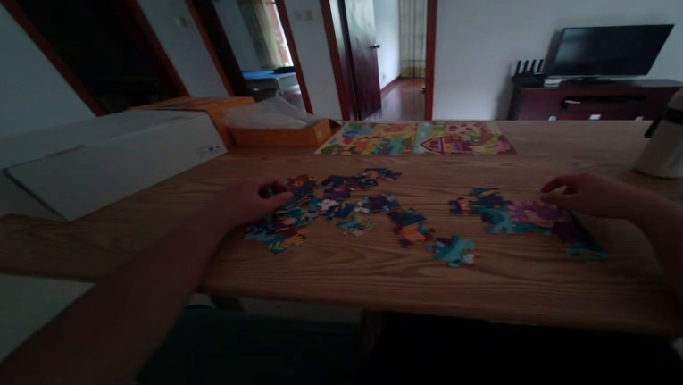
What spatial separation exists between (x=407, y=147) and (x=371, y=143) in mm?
95

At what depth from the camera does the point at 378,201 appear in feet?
1.518

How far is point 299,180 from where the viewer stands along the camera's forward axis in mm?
563

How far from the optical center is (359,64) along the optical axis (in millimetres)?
2920

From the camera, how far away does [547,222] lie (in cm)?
35.4

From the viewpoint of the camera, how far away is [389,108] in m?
5.355

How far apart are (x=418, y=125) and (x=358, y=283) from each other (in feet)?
2.270

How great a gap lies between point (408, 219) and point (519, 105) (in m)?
2.550

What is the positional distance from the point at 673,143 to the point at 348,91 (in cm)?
283.0

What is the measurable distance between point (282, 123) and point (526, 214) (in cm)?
58.0

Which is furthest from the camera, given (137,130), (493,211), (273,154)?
(273,154)

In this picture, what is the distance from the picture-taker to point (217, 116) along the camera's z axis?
0.739 m

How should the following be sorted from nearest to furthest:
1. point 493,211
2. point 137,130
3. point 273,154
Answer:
point 493,211
point 137,130
point 273,154

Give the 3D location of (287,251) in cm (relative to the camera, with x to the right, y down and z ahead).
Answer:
(-6.6, 10.0, 38.8)

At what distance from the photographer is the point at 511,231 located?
35.2cm

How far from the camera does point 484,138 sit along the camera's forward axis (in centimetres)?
67.8

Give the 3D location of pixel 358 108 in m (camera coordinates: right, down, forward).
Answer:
(0.203, -1.256, 3.152)

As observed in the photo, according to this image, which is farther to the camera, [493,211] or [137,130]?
[137,130]

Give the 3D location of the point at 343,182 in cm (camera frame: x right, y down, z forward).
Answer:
(0.7, -2.6, 53.8)

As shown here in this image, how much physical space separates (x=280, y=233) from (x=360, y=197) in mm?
144

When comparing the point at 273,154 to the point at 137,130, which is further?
the point at 273,154

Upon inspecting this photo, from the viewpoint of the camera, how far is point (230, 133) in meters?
0.790
